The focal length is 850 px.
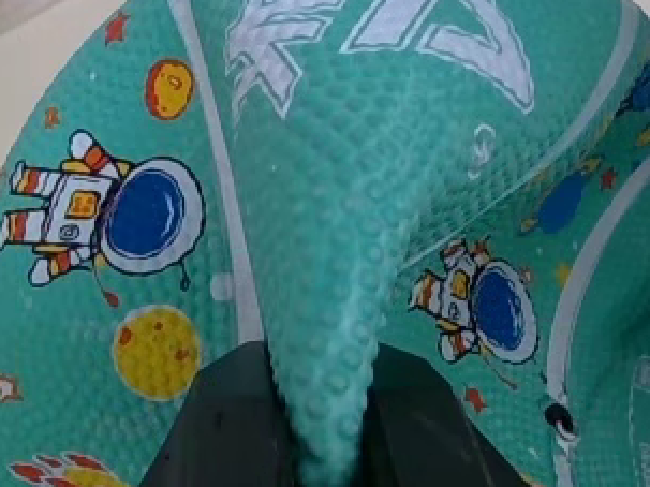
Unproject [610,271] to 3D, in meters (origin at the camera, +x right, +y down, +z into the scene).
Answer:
(0.053, 0.005, 0.164)

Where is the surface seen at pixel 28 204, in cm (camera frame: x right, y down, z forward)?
(-4.6, -0.6, 12.8)

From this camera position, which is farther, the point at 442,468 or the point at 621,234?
the point at 621,234

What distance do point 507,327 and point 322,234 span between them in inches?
3.08

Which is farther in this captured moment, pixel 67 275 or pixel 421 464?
pixel 67 275

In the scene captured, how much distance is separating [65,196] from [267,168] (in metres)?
0.05

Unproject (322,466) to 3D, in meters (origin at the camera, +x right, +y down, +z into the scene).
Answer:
(0.000, 0.019, 0.070)

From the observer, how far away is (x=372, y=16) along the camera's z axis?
103mm

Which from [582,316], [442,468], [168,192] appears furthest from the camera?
[582,316]

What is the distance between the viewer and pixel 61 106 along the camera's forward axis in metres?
0.13

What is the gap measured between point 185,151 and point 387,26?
0.112ft

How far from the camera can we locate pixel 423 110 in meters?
0.09

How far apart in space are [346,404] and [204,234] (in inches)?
1.87

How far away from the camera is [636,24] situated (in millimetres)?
144

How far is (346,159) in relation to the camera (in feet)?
0.27

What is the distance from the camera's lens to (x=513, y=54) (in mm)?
114

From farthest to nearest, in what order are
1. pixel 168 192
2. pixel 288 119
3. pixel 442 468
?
pixel 168 192, pixel 288 119, pixel 442 468

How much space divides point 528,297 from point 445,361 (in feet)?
0.08

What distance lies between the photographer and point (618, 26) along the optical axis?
5.51 inches

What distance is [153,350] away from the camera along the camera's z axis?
0.373ft

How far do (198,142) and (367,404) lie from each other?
0.182 ft

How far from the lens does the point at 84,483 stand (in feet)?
0.37
